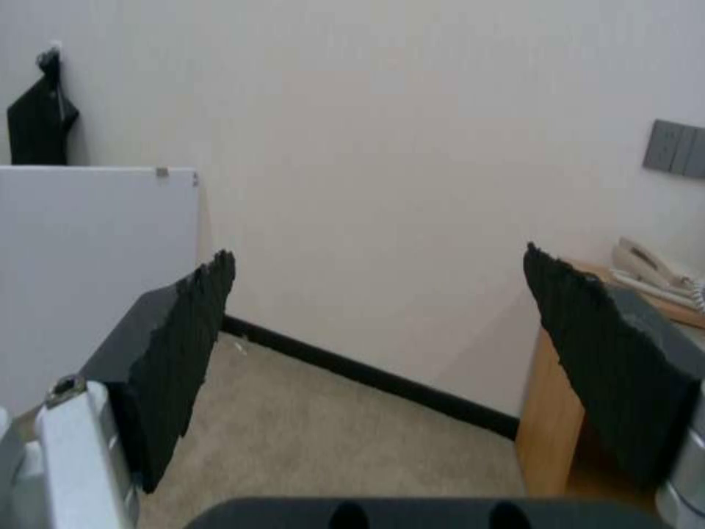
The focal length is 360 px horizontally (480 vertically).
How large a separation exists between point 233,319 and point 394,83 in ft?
2.592

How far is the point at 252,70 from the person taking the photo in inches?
43.63

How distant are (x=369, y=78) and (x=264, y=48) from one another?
0.337m

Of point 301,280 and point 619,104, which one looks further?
point 301,280

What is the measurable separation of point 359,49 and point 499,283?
2.097 ft

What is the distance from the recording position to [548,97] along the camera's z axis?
3.036 ft

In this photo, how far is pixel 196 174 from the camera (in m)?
1.193

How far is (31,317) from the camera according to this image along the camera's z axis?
0.747 meters

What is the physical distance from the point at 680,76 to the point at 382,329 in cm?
88.9

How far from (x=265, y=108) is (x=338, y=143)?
0.817 feet

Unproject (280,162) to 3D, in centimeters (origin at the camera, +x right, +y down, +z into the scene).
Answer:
(-22.6, -24.0, 113.0)

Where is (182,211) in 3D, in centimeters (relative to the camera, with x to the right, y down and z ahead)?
(-54.7, -12.5, 115.1)

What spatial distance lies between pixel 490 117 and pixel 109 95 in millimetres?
1266

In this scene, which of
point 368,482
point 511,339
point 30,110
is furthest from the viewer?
point 30,110

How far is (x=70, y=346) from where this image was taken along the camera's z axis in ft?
2.771

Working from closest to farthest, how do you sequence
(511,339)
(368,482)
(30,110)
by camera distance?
(368,482) < (511,339) < (30,110)

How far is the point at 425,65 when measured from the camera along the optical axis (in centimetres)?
98.6

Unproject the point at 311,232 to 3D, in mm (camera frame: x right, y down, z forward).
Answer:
(-131, -75, 1142)

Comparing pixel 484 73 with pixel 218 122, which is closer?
pixel 484 73

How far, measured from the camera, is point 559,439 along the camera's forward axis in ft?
2.563

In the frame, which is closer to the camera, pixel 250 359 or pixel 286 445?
pixel 286 445

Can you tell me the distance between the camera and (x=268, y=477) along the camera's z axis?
0.789m

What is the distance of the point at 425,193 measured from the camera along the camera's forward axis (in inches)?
40.86
